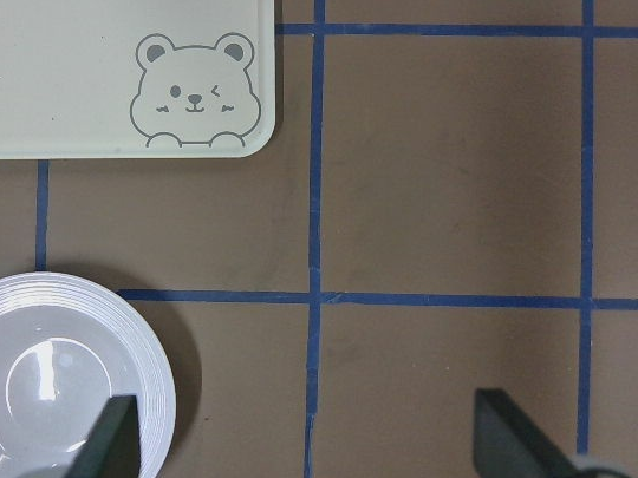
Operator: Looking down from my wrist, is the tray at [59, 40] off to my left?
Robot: Yes.
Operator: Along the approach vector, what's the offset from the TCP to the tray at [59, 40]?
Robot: Along the gripper's pointing direction, the tray at [59, 40] lies ahead of the fingertips by 0.352 metres.
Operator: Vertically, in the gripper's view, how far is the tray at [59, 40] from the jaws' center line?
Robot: Measured in the wrist cam image, the tray at [59, 40]'s vertical distance from the end effector's aim line is 0.169 metres up.
